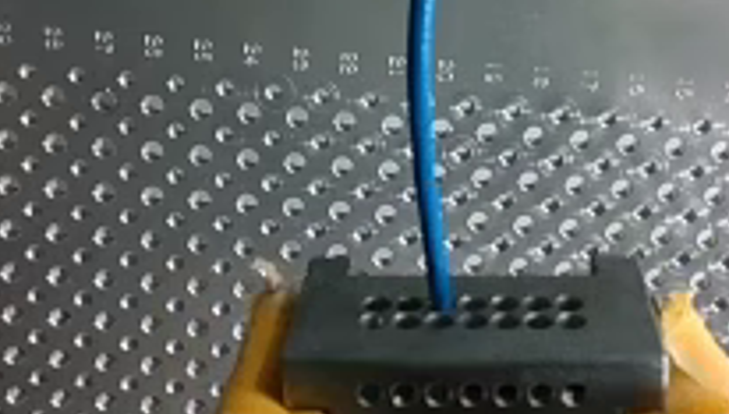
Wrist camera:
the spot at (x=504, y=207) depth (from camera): 0.457 meters
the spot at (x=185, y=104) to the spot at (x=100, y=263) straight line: 0.083 meters
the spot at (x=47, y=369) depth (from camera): 0.496 meters
